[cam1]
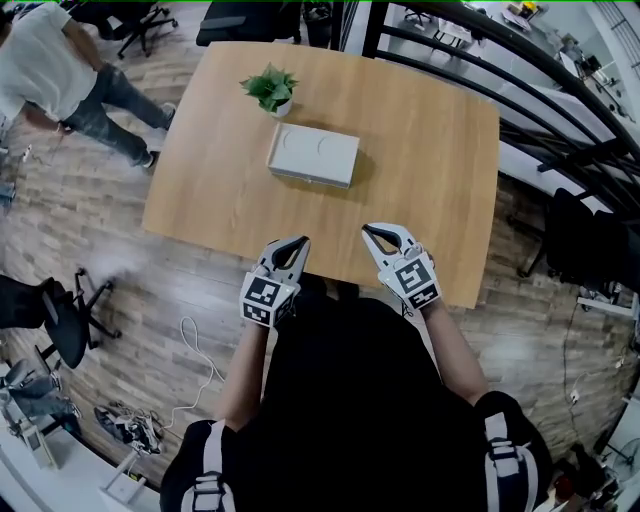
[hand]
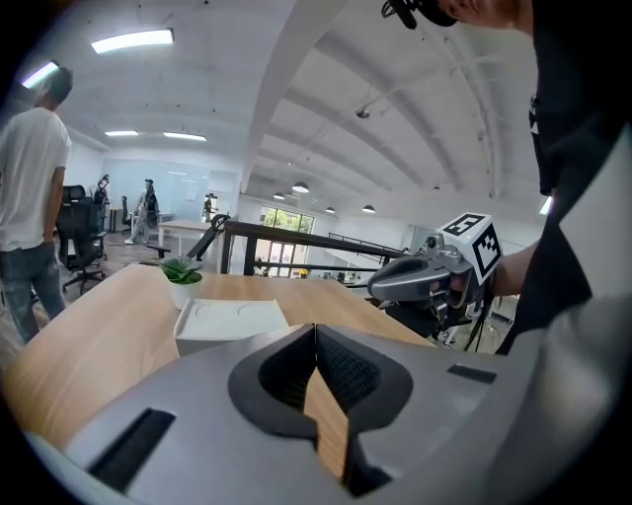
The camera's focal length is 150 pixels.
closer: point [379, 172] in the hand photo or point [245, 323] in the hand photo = point [245, 323] in the hand photo
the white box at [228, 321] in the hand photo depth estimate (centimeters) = 30
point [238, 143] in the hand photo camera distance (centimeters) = 382
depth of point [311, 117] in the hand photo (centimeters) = 292
